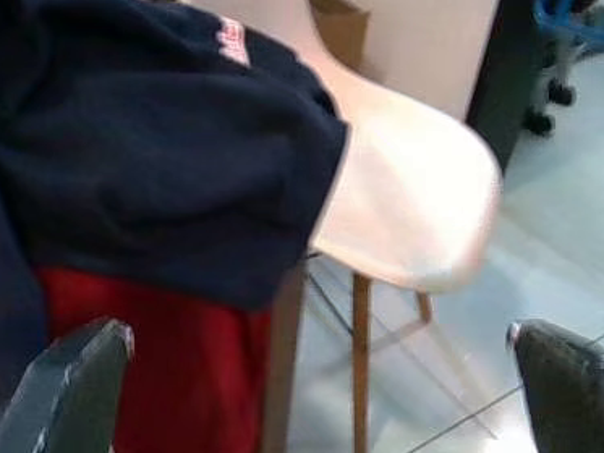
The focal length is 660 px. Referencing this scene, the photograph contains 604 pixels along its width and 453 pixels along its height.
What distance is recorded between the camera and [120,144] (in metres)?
0.310

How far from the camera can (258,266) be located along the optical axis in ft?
1.160

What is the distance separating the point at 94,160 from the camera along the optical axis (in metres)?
0.297

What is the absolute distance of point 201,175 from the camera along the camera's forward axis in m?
0.332

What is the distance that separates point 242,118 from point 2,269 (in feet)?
0.514

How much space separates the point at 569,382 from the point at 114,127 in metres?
0.263

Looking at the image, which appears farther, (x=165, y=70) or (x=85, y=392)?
(x=165, y=70)

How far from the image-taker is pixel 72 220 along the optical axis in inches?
11.02

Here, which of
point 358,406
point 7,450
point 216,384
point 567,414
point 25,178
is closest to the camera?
point 7,450

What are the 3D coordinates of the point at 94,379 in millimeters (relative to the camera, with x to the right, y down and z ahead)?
(-30, 22, 94)

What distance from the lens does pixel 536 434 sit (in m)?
0.107

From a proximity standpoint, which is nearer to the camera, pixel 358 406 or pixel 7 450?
pixel 7 450

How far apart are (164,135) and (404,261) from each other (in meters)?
0.541

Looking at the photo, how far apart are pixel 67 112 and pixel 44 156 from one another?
0.028m

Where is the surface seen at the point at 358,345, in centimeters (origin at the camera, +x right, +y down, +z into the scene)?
(7.4, 15.6, 88.0)

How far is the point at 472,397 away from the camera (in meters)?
1.165

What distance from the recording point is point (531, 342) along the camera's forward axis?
0.107m

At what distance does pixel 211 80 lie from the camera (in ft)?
1.133

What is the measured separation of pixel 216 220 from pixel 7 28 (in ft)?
0.430

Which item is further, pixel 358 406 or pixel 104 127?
pixel 358 406

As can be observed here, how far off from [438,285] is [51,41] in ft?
2.000

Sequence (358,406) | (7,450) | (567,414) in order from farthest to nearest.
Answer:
(358,406)
(567,414)
(7,450)

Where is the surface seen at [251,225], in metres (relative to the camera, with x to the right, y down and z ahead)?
(-0.027, -0.001, 0.353)
